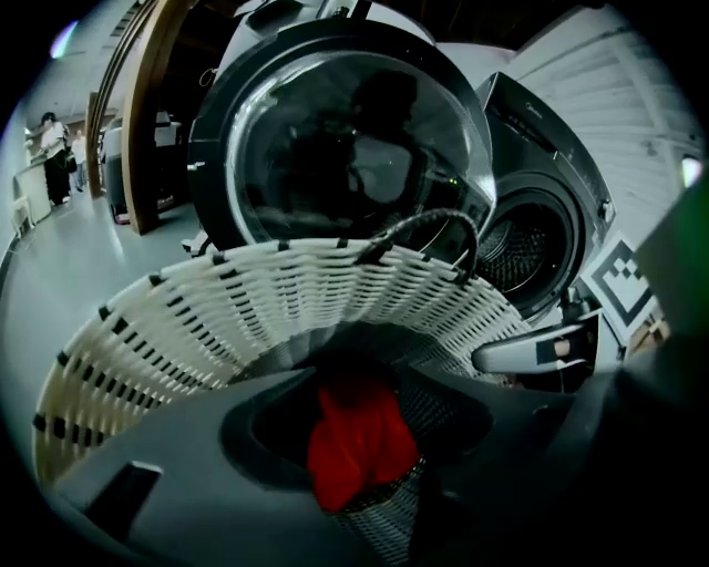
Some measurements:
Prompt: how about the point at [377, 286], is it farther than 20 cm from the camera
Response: No.

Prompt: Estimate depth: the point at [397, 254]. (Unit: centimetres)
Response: 14.1

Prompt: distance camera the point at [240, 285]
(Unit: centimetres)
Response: 9.4

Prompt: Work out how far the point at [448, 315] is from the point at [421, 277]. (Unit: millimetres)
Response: 106

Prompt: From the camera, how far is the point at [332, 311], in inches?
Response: 7.3

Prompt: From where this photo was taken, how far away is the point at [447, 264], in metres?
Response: 0.162

